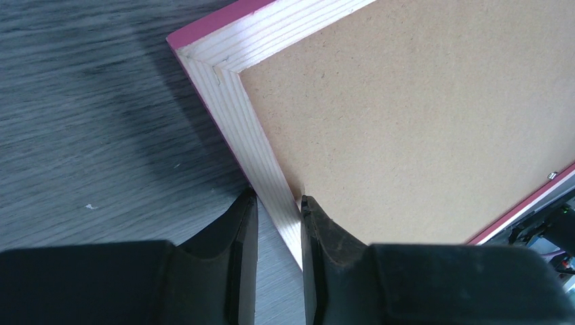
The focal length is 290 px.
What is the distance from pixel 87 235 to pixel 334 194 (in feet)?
0.403

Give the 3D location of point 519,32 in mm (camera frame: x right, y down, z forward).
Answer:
(135, -77, 169)

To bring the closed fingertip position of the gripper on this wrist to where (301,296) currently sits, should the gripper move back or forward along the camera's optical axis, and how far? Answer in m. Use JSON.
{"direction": "forward", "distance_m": 0.089}

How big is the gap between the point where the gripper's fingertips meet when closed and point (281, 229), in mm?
19

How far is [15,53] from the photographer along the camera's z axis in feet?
0.264

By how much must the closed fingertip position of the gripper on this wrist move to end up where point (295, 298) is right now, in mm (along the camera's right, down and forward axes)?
(10, 91, 86)

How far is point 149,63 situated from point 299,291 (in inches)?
7.84

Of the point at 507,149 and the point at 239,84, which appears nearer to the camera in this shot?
the point at 239,84

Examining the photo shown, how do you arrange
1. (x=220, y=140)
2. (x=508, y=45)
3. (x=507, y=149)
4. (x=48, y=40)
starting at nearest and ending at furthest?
(x=48, y=40) < (x=220, y=140) < (x=508, y=45) < (x=507, y=149)

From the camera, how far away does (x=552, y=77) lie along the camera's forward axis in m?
0.218

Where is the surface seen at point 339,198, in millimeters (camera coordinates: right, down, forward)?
(31, 22, 177)

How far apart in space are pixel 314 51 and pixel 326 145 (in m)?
0.048

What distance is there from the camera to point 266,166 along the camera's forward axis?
0.420ft

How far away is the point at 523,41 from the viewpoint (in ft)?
0.580

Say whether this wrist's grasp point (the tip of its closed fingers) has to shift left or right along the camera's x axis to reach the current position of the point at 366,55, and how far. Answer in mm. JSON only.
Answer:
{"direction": "right", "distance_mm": 38}

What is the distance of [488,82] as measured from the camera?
7.19 inches

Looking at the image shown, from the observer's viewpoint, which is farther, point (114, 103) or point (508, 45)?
point (508, 45)

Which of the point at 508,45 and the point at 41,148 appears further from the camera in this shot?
the point at 508,45

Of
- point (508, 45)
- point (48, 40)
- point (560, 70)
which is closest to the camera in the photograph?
point (48, 40)

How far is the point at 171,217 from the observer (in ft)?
0.444

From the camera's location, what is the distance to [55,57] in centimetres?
8.5

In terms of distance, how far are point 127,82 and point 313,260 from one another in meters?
0.084

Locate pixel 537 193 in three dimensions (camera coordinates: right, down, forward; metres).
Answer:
(0.300, 0.037, 0.348)

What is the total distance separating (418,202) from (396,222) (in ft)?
0.075

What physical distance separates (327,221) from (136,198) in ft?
0.262

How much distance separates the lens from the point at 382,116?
0.154 meters

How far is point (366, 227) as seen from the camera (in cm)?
21.1
